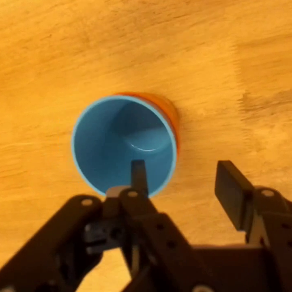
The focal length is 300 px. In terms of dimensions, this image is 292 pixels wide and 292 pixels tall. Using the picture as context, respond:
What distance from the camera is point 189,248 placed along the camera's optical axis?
8.6 cm

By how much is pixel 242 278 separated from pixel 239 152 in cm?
22.5

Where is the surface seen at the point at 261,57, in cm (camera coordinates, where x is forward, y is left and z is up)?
(26.9, -10.1, 7.8)

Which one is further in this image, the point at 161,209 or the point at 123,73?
the point at 161,209

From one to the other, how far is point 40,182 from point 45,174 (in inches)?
0.53

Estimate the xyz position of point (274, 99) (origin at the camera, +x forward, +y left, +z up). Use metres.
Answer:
(0.277, -0.116, 0.042)

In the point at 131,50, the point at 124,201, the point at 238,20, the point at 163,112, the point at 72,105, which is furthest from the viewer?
the point at 72,105

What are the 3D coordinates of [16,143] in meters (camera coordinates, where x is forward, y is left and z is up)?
(0.358, 0.159, 0.003)

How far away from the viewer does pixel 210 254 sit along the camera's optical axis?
9.3cm

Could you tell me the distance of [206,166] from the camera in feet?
1.017

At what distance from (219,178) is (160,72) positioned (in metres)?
0.152

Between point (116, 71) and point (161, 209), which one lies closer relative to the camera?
point (116, 71)

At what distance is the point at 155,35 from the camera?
0.284m

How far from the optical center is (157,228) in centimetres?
9.5

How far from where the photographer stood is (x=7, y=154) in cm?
36.6

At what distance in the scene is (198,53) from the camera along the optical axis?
280 millimetres

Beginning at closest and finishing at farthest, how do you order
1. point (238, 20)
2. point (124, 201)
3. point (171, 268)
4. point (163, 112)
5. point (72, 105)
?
point (171, 268) < point (124, 201) < point (163, 112) < point (238, 20) < point (72, 105)

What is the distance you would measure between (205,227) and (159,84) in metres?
0.163

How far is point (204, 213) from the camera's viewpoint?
32.6 centimetres

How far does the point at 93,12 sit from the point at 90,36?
22 mm

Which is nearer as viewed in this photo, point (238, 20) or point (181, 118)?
point (238, 20)

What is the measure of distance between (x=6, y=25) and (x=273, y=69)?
27.5cm

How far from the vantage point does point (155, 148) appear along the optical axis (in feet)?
0.990
